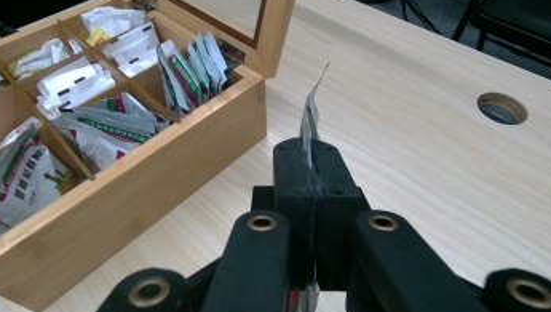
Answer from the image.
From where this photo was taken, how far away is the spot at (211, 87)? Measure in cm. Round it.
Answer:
27 centimetres
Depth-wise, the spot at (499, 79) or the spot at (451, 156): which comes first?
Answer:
the spot at (451, 156)
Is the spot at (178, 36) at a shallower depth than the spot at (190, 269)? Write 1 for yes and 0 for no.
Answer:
0
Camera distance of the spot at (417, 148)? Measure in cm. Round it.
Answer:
34 centimetres
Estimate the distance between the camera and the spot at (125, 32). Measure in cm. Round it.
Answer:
33 centimetres
